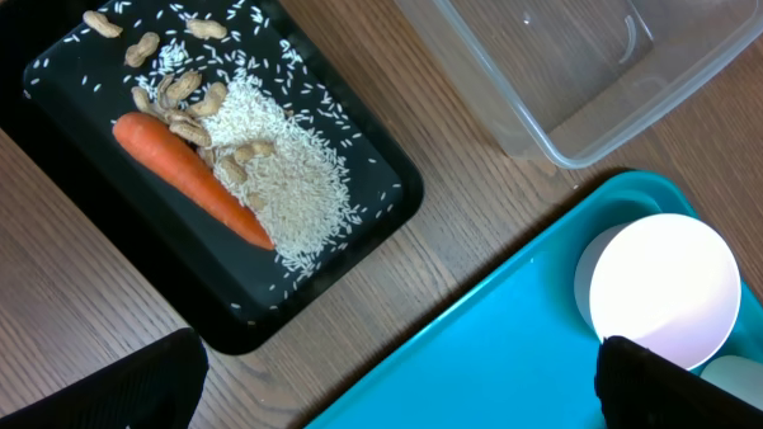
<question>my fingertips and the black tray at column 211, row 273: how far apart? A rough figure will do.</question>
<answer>Around 26 cm.</answer>
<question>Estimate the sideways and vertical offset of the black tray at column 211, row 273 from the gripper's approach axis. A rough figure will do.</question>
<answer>14 cm left; 11 cm down.</answer>
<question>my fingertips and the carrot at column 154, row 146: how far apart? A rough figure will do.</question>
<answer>Around 26 cm.</answer>
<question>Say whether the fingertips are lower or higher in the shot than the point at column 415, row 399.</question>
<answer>Higher.</answer>
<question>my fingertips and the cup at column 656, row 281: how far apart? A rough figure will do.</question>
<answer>Around 32 cm.</answer>
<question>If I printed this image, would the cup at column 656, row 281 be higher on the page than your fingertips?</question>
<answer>Yes.</answer>
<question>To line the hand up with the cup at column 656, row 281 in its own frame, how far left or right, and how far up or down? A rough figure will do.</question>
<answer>21 cm right; 13 cm down.</answer>
